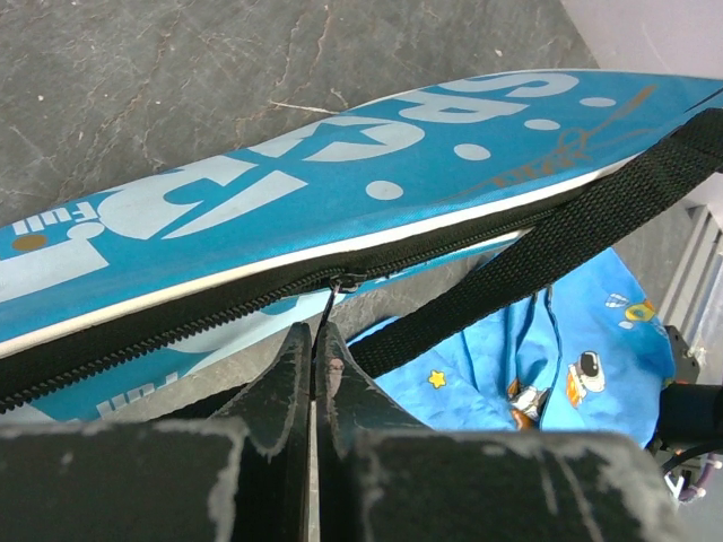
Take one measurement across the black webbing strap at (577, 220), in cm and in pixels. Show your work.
Physical size ≈ 1.8 cm
Endpoints: (566, 203), (598, 252)
Size in the image = √((598 - 566)² + (252 - 203)²) = 59 px
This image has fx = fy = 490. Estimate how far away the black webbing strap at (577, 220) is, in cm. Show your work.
Depth = focal length · physical size / size in the image = 490 · 1.8 / 59 = 14.9 cm
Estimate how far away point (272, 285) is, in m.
0.13
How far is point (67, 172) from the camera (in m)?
0.27
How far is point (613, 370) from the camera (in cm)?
45.0
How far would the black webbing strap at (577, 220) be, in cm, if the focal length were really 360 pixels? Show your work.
Depth = focal length · physical size / size in the image = 360 · 1.8 / 59 = 11.0 cm
